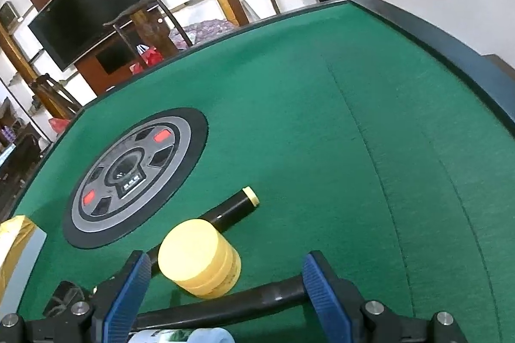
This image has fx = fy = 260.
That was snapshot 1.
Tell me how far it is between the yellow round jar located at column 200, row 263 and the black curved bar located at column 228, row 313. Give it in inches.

1.2 in

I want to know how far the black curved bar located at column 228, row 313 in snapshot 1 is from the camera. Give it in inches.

4.9 in

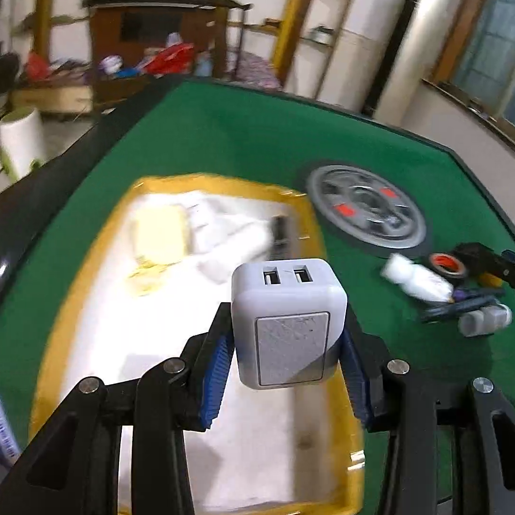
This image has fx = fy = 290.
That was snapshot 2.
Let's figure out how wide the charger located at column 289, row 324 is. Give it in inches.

1.5 in

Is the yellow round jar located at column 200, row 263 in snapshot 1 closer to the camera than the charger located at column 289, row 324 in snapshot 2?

no

